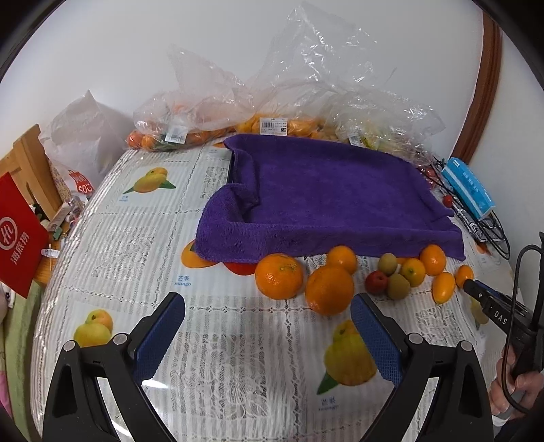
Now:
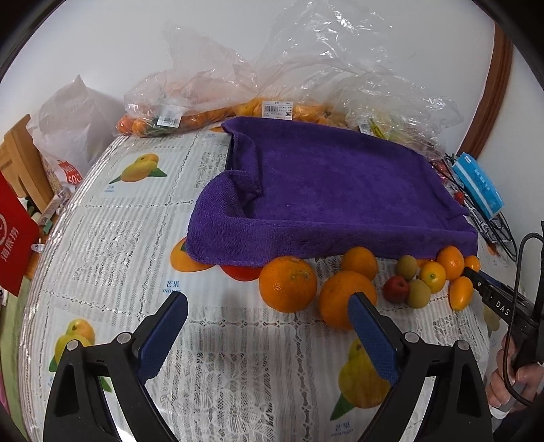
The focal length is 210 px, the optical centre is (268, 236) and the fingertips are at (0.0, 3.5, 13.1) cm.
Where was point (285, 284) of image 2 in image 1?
[275, 275]
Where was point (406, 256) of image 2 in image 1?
[387, 254]
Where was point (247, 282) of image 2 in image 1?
[245, 276]
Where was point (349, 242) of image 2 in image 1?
[333, 242]
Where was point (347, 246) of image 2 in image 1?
[331, 245]
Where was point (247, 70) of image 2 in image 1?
[245, 92]
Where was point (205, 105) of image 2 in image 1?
[208, 125]
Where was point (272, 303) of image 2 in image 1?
[266, 292]
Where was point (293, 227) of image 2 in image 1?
[282, 229]
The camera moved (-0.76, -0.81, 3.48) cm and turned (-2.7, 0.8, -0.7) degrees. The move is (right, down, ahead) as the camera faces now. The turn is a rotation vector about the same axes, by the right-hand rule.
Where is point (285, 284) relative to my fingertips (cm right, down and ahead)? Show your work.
In image 1: (275, 275)
Lens distortion: small
Without the rotation = (275, 275) rotated by (2.7, -0.8, 0.7) degrees = (272, 265)
Disparity in y = 265 − 284 = -19 px
Pixels from centre = 265 − 236 = 29 px
Depth = (focal length × move down − pixels from centre × move ahead) ÷ disparity = (210 × (-0.81) − 29 × 3.48) ÷ (-19) = (-170.1 − 100.92) ÷ (-19) = -271.02 ÷ (-19) = 14.3 cm
Right of the camera = (x − centre x) × depth ÷ focal length = (285 − 268) × 14.3 ÷ 210 = 1.2 cm
Down from the camera = (y − centre y) × depth ÷ focal length = (284 − 236) × 14.3 ÷ 210 = 3.3 cm
Offset = (right, down, depth) − fingertips = (1.2, 3.3, 14.3) − (0.0, 3.5, 13.1) = (1.2, -0.2, 1.2) cm
Is that point where the fingertips would close? maybe
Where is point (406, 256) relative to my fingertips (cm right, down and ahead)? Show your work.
In image 1: (387, 254)
Lens distortion: too large to triangulate
Depth by eye ≈ 17.1 cm
Right of the camera ≈ 13.5 cm
Down from the camera ≈ 2.0 cm
Offset = (right, down, depth) − fingertips = (13.5, 2.0, 17.1) − (0.0, 3.5, 13.1) = (13.5, -1.5, 4.0) cm
Is that point where the fingertips would close? no
